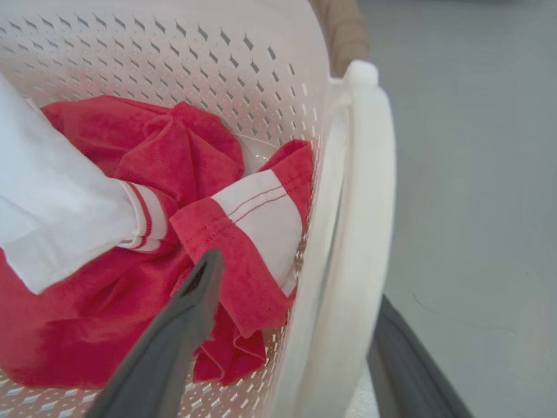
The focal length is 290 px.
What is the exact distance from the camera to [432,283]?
0.710 feet

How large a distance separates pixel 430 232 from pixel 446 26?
0.175m

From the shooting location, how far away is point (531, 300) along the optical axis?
206 millimetres

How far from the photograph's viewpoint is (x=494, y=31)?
241mm

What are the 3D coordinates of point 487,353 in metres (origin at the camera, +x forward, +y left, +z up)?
(0.203, -0.157, -0.108)

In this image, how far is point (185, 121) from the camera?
18.9 centimetres

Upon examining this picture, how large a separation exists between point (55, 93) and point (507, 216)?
347 millimetres

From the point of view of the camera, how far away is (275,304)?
0.133m

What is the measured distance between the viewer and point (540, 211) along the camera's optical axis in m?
0.216

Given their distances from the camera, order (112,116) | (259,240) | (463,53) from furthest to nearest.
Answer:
(463,53)
(112,116)
(259,240)

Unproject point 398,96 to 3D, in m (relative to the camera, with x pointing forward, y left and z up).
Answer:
(0.245, -0.100, 0.093)

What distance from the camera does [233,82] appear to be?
17.9 cm

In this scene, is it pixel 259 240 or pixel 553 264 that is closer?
pixel 259 240

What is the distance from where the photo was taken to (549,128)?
0.740 ft

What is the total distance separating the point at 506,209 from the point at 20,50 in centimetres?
35.5

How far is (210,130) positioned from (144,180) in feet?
0.199

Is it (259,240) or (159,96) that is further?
(159,96)

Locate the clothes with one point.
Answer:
(77,191)
